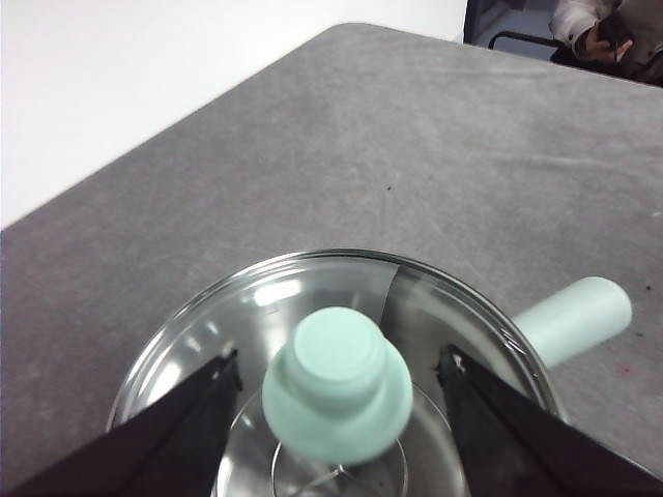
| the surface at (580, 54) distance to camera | 131.9 centimeters |
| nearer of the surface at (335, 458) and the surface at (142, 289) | the surface at (335, 458) |
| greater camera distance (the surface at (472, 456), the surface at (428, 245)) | the surface at (428, 245) |
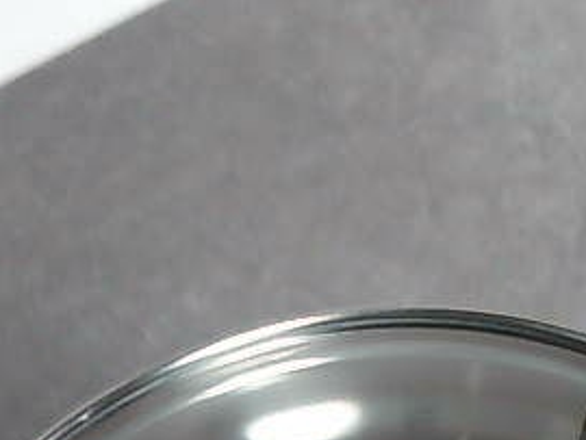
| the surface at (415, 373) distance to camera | 19.0 centimeters |
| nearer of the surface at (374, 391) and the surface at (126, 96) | the surface at (374, 391) |
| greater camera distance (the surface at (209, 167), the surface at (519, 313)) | the surface at (209, 167) |
